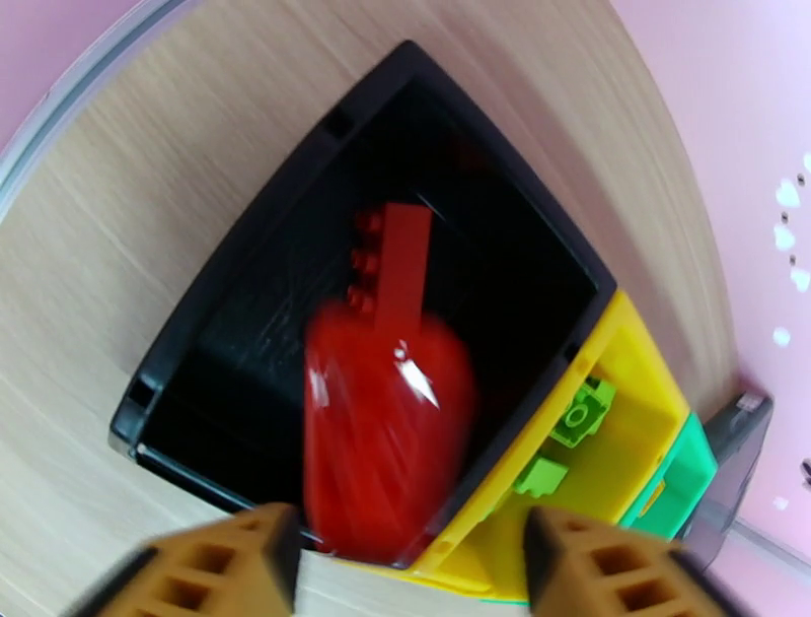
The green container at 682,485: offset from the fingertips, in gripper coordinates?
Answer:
22.2cm to the right, then 16.1cm down, then 11.7cm forward.
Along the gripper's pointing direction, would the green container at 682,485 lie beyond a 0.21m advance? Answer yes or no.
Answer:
No.
